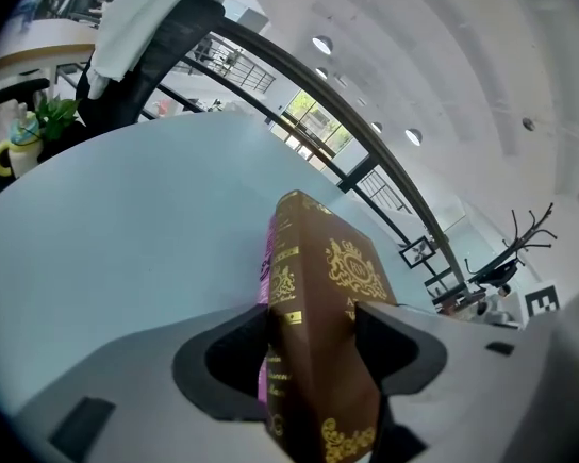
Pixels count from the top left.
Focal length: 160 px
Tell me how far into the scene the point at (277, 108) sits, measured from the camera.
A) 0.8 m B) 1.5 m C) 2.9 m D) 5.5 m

D)

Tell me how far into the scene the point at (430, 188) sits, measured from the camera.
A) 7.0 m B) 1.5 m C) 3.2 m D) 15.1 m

C)

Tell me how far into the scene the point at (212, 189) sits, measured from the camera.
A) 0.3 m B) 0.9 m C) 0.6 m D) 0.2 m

D)

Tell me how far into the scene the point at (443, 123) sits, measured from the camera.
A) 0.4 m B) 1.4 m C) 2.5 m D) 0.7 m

C)

